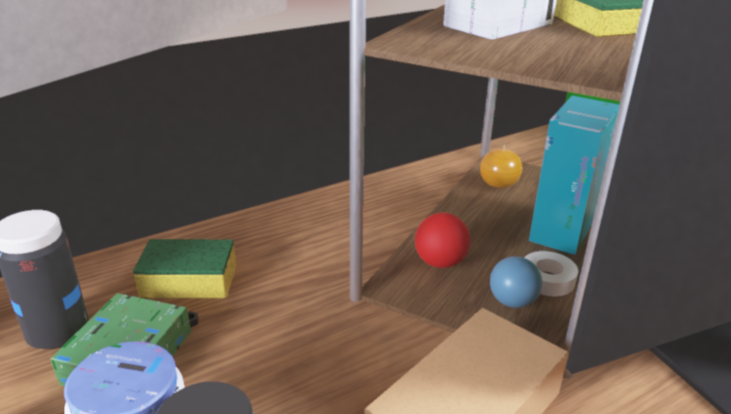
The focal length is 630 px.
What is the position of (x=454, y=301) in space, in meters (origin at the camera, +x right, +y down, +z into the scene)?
(0.101, 0.107, 0.710)

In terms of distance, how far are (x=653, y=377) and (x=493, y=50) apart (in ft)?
1.176

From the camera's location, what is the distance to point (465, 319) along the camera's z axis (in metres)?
0.685

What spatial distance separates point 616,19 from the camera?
61.3 centimetres

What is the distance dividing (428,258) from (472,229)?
127 millimetres

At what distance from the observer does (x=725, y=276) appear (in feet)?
1.723

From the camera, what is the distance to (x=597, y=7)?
610 mm

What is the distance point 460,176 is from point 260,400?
1.720 ft

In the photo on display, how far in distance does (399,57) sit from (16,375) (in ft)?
1.567

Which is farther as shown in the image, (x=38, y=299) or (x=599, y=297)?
(x=38, y=299)

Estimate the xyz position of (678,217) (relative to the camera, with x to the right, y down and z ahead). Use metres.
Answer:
(0.230, 0.008, 0.461)

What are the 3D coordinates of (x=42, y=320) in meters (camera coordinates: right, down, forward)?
(-0.318, 0.111, 0.620)

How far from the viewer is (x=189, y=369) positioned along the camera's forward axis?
2.047ft

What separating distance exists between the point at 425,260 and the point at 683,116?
38.6 cm

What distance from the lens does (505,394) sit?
529 mm

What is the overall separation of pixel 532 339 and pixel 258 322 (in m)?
0.291

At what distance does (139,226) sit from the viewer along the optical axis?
2528mm

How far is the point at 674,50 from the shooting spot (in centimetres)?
38.0

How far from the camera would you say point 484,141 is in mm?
1030
